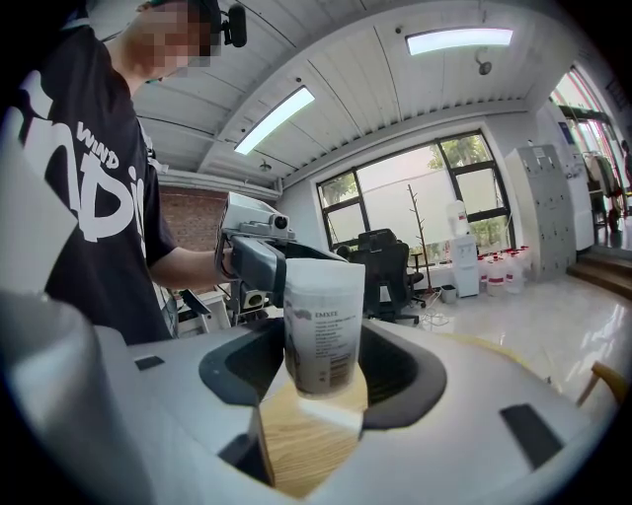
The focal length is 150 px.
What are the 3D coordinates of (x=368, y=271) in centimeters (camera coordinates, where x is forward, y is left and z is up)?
(132.7, -44.7, -22.0)

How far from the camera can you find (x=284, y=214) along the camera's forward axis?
3653 mm

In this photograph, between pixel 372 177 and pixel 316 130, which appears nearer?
pixel 316 130

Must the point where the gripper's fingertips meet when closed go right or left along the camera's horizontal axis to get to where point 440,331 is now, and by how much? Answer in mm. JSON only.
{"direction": "right", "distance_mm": 1246}

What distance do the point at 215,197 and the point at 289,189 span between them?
1719 mm

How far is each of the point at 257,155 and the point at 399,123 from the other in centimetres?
259.4

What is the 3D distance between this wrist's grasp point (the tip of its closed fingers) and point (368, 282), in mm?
1383

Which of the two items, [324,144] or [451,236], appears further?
[324,144]

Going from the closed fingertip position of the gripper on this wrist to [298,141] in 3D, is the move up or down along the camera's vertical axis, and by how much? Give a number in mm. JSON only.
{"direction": "up", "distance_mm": 1895}

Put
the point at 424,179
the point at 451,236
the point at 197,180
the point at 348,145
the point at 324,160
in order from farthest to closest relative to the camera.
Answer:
the point at 324,160 > the point at 348,145 > the point at 424,179 > the point at 197,180 > the point at 451,236

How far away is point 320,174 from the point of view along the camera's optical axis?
9.883ft

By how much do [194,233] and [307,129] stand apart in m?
2.52

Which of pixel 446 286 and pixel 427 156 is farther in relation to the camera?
pixel 427 156

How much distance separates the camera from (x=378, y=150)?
235.4cm

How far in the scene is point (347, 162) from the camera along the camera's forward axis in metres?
2.67

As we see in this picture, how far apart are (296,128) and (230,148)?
1112 mm

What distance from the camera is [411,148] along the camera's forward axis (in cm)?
224.6

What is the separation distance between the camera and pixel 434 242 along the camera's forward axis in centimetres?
226.4

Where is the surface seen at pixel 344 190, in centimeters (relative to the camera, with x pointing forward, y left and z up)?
(309.5, -51.6, 124.2)

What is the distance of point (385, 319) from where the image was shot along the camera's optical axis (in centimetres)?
150.8

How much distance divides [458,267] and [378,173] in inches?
86.19

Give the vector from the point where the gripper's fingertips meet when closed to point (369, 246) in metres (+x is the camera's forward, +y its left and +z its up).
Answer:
(1.110, -0.423, 0.068)

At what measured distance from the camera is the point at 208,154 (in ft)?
5.48

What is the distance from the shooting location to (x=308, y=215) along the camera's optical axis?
3.29 metres

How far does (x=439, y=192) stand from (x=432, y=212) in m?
0.39

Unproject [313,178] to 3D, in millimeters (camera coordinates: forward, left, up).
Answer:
(3128, 152, 1556)

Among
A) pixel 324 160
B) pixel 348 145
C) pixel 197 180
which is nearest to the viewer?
pixel 197 180
